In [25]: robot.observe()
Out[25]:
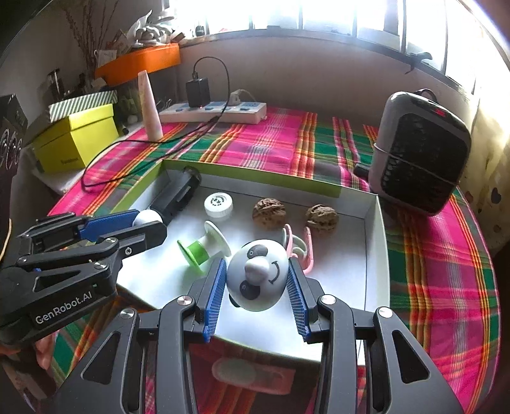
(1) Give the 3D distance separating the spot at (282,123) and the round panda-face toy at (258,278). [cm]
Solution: 33.3 cm
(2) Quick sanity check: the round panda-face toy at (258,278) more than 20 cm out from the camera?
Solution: No
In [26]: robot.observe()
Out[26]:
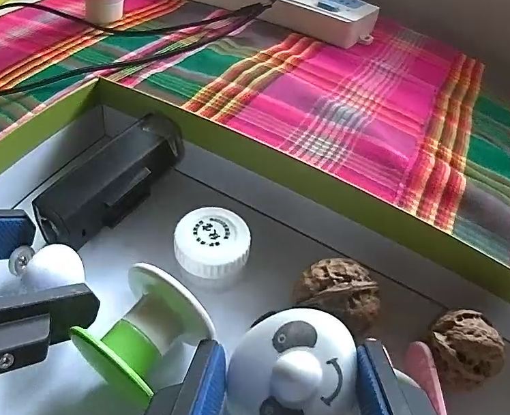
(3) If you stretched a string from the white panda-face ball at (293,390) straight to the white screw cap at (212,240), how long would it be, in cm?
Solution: 6.1 cm
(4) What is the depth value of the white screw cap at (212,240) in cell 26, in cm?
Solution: 14.1 cm
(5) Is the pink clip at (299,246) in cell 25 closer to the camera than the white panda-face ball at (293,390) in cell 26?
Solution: No
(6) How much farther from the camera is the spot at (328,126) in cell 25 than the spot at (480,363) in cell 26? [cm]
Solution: 23.3 cm
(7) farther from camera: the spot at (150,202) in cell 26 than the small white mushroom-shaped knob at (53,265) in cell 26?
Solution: Yes
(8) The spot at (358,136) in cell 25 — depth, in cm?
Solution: 32.5 cm
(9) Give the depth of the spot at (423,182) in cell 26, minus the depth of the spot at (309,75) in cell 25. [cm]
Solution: -18.7 cm
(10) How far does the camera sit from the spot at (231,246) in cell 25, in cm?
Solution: 16.8 cm
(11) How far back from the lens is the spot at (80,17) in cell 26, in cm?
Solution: 31.6 cm
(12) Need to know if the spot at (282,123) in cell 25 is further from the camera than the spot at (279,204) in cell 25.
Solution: Yes
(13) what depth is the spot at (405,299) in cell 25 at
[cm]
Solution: 12.0 cm
